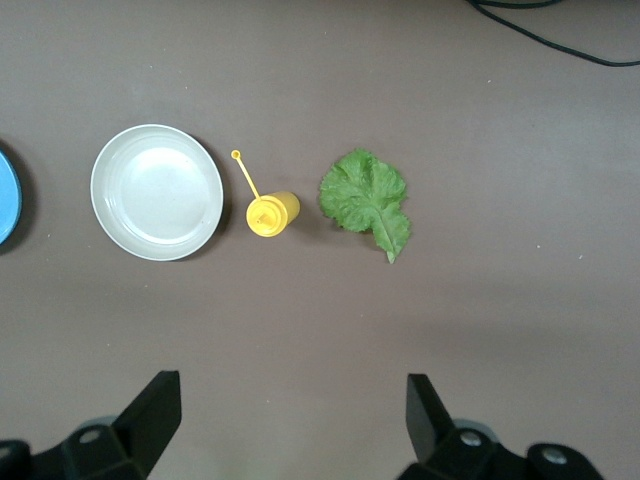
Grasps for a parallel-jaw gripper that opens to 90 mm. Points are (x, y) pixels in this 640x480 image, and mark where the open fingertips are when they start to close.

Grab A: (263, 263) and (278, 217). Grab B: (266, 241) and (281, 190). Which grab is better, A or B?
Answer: B

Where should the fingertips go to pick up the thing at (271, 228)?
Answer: [[264, 238], [274, 189]]

